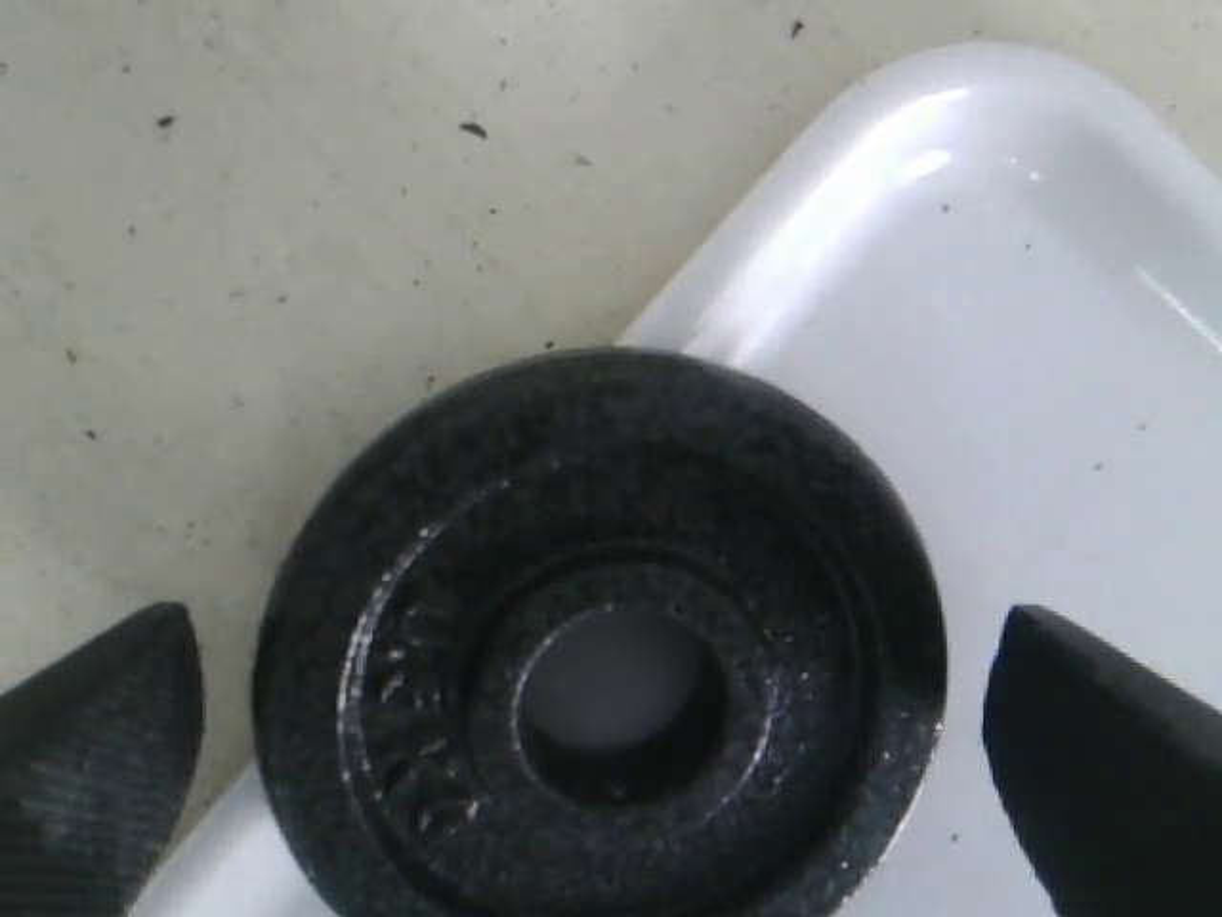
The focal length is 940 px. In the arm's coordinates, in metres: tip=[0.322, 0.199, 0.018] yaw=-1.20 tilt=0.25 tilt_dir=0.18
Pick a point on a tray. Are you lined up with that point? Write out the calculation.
Tray: at (974, 266)
Where the gripper would land: (602, 659)
Error right in the image ≈ 0.055 m
Error up in the image ≈ 0.054 m
Image right, in the arm's axes = (cos(yaw), sin(yaw)) = (cos(-1.20), sin(-1.20)) = (0.362, -0.932)
Image up, in the arm's axes = (-sin(yaw), cos(yaw)) = (0.932, 0.362)
Move = error right × image right + error up × image up = 0.055 × (0.362, -0.932) + 0.054 × (0.932, 0.362) = (0.070, -0.032) m
Target = tip + move = (0.322, 0.199) + (0.070, -0.032) = (0.392, 0.167) m
Distance to move = √(0.070² + (-0.032)²) = 0.077 m
Lined up (within 0.02 m)? 0.077 ≥ 0.02, so no
